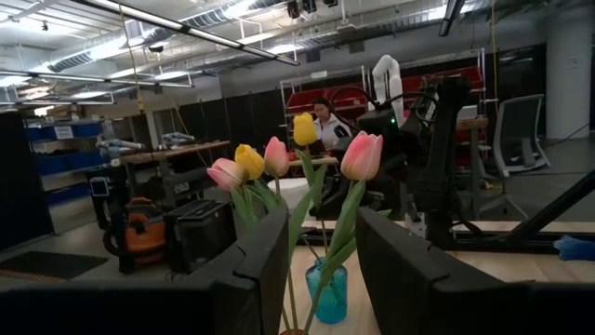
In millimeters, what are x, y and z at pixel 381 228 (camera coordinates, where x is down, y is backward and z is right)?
(17, -87, 24)

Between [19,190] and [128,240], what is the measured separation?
212.6 centimetres

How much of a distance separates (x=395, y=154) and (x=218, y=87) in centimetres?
506.8

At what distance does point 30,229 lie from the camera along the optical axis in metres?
3.610

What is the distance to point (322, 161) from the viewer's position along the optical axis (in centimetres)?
291.5

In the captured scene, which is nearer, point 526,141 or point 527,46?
point 526,141

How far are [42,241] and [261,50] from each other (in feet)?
13.156

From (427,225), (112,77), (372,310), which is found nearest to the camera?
(372,310)

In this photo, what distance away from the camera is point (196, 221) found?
7.664ft

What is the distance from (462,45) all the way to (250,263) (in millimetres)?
5460

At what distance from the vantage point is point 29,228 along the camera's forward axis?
3603mm

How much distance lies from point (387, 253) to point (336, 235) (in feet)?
0.703

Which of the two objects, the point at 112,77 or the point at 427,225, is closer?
the point at 427,225

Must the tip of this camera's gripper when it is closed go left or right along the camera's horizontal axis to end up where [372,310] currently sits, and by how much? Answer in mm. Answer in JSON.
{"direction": "right", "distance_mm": 113}

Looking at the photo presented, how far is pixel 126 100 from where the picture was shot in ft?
16.465

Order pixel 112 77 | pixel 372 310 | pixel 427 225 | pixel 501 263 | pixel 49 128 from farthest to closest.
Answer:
pixel 112 77 > pixel 49 128 > pixel 427 225 > pixel 501 263 > pixel 372 310

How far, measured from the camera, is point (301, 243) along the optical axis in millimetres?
806

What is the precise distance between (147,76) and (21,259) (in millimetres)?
3099

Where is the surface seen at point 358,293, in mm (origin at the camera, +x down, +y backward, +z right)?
(229, -557, 110)

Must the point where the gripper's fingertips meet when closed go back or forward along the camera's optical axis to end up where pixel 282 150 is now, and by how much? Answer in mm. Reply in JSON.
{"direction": "forward", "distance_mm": 255}

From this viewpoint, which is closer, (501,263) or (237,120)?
(501,263)

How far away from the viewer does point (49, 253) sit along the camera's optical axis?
10.862ft

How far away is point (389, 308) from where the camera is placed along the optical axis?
7.9 centimetres

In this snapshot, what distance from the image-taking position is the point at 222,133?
14.993 ft

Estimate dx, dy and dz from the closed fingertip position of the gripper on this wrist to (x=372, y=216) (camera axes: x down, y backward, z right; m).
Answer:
(-0.004, 0.013, 0.013)

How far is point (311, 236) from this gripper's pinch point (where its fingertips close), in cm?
72.3

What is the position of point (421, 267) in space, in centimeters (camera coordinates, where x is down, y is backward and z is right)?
(2.1, -6.4, 2.6)
